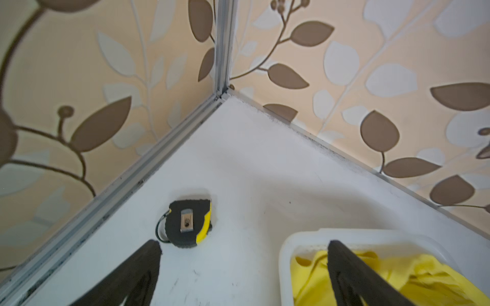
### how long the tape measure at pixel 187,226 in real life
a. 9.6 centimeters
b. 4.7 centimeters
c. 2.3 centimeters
a

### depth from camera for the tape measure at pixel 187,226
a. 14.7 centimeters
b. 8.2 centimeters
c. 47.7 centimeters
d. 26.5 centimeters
d

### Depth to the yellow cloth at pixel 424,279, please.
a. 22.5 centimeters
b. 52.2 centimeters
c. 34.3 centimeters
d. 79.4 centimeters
a

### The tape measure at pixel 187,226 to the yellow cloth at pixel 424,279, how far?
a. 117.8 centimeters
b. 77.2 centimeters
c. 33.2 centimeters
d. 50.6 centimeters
c

